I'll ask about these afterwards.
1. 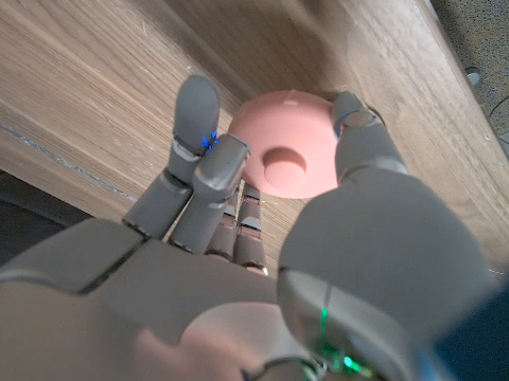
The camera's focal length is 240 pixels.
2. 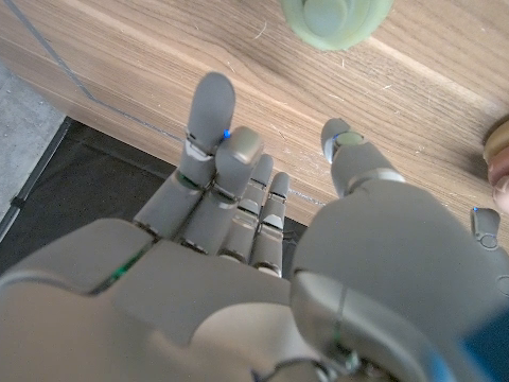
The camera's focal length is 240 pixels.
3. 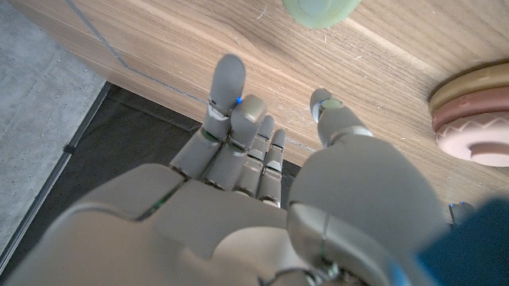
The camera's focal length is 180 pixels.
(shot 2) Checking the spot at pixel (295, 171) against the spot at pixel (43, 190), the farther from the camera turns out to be the spot at pixel (43, 190).
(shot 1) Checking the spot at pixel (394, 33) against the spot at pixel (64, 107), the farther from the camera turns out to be the spot at pixel (64, 107).
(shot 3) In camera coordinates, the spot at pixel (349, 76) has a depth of 21.2 cm.
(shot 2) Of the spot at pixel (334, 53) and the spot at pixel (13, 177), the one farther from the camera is the spot at pixel (13, 177).
